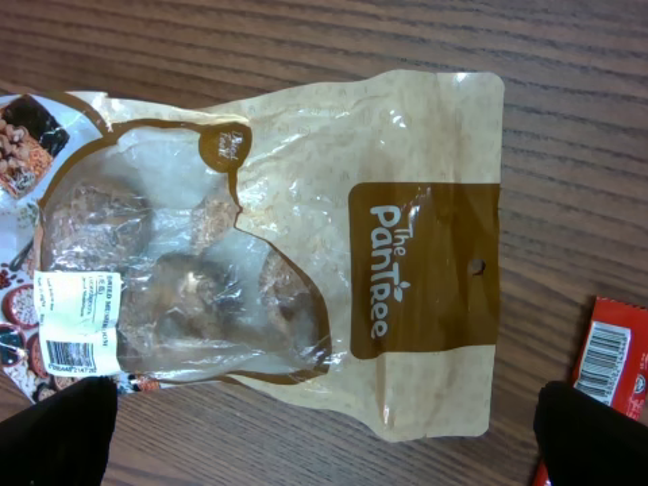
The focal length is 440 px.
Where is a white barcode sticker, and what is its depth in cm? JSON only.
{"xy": [70, 321], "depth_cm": 18.9}
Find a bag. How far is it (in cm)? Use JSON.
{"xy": [253, 243], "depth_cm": 17.9}
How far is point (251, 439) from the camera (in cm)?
21.7
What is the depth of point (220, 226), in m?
0.182
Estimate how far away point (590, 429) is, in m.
0.075
